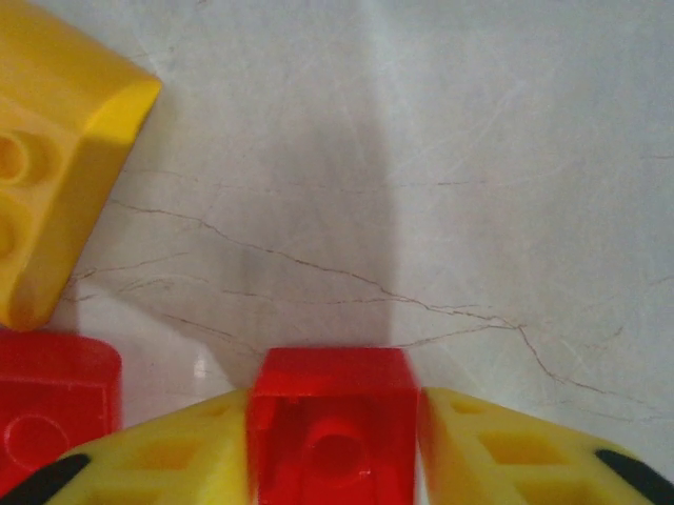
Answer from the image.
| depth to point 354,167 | 9.0 centimeters |
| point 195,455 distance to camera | 6.4 centimeters |
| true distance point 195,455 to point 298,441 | 2.3 centimeters |
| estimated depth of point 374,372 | 8.7 centimeters |
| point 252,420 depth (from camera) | 8.0 centimeters |
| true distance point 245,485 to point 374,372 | 3.3 centimeters |
